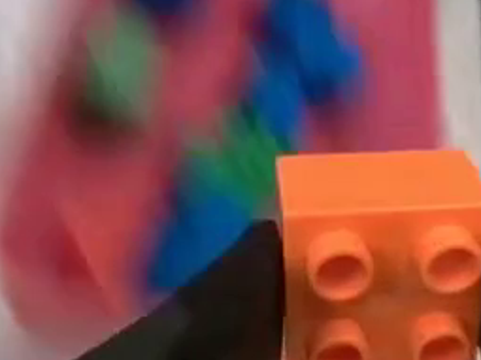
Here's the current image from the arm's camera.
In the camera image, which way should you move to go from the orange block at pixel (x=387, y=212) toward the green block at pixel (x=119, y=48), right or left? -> Left
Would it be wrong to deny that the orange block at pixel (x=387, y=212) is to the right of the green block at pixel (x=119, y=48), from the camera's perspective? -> Yes
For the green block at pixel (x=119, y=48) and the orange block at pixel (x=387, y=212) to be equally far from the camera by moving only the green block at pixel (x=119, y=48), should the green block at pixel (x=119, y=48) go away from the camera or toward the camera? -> Toward the camera
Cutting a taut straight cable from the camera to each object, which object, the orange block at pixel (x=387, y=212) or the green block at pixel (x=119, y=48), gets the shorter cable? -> The orange block
